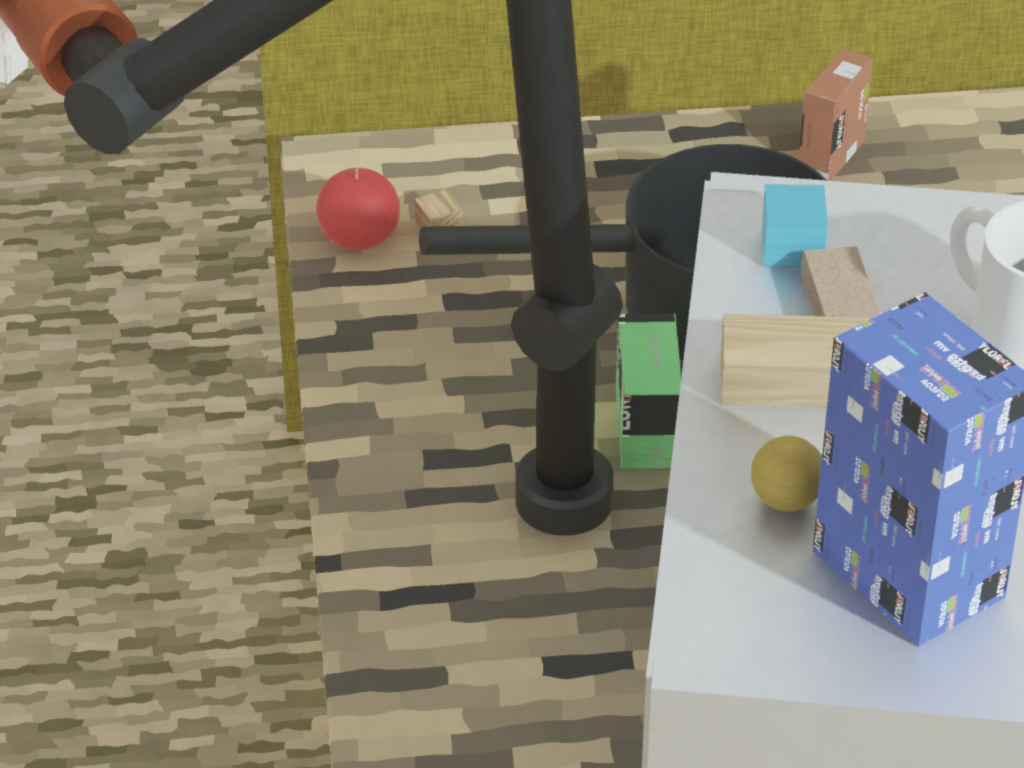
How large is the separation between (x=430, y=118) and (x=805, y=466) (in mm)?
1296

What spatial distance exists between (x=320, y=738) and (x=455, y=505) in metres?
0.699

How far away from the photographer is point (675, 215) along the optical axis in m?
2.342

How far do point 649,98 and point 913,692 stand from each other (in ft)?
4.590

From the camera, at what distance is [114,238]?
3.344m

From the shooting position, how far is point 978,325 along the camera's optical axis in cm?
170.7

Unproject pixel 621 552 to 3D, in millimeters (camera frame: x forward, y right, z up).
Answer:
(2104, 80, -123)

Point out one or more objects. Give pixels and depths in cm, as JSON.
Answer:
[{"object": "mug", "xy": [995, 275], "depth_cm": 166.8}, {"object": "box", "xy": [837, 283], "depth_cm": 174.9}]

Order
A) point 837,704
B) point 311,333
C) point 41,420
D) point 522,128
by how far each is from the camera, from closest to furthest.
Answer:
point 837,704 → point 522,128 → point 311,333 → point 41,420

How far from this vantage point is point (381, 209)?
2.325 meters

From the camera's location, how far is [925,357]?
1.488 m

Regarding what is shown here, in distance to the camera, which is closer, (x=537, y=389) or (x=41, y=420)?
(x=537, y=389)

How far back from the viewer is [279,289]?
2964 mm

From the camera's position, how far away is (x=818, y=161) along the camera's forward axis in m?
2.415

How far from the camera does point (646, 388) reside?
2.122 meters

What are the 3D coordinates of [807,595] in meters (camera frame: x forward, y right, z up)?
(1.583, 0.163, -0.117)

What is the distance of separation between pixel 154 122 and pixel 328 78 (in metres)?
0.896

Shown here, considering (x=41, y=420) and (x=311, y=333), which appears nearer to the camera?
(x=311, y=333)
